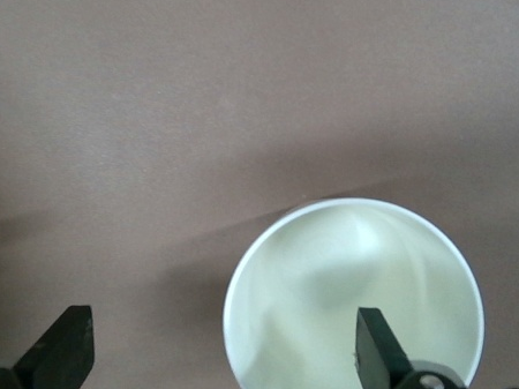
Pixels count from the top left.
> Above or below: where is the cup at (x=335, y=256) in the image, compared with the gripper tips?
above
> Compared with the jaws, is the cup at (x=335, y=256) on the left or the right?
right
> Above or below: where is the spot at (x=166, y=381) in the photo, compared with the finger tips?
below
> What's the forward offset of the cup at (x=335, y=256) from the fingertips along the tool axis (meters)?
0.050
